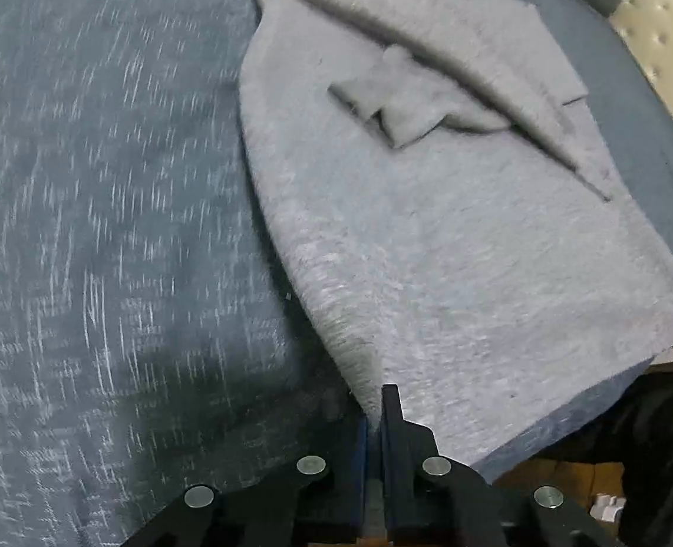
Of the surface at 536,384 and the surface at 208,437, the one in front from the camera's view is the surface at 208,437.
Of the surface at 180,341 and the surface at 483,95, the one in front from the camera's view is the surface at 180,341.
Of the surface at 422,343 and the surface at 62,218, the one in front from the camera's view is the surface at 62,218.
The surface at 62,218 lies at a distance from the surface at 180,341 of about 8 centimeters.
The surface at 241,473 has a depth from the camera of 13 centimeters.
